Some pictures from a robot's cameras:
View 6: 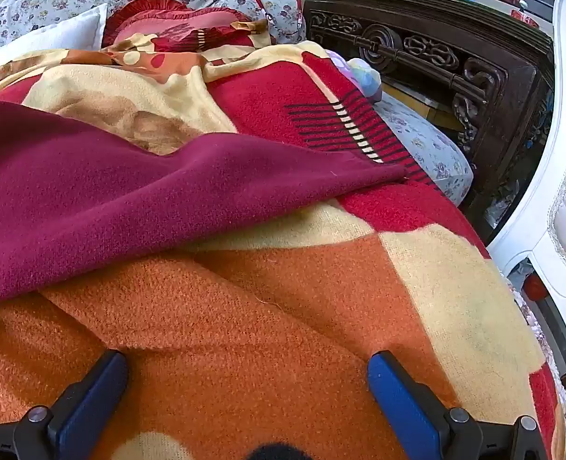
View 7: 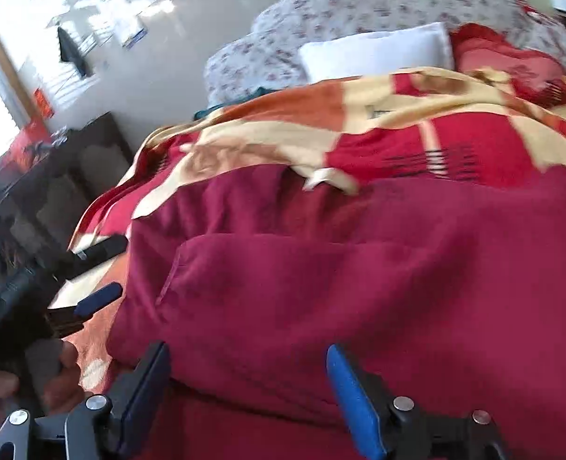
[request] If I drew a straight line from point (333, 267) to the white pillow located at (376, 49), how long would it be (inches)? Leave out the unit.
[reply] 26.1
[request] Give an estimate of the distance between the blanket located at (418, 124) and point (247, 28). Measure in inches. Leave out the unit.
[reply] 39.9
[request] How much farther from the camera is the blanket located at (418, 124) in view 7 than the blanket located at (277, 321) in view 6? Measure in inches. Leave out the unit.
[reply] 9.1
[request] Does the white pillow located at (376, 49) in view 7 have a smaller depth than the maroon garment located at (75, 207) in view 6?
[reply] No.
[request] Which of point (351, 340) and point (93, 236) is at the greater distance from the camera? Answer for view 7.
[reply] point (93, 236)
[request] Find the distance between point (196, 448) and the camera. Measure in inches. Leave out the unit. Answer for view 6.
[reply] 2.7
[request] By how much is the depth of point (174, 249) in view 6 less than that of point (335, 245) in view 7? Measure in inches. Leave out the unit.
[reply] 3.0
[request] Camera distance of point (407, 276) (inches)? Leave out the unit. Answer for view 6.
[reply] 5.0
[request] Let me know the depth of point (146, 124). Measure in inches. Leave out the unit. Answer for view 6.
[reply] 9.6
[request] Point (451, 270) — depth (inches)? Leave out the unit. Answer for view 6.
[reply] 5.1
